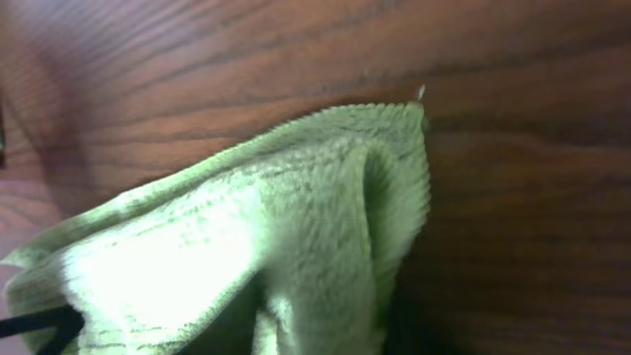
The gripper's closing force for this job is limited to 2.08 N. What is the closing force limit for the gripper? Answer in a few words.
2.08 N
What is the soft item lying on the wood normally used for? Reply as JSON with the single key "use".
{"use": "wiping and drying"}
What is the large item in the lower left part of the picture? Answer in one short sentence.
It is a pale, crumpled cloth.
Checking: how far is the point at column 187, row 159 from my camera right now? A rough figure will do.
By my estimate, the point at column 187, row 159 is 143 mm from the camera.
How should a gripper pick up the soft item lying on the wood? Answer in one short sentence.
Pinch a raised fold and lift it slowly so it does not slip out.
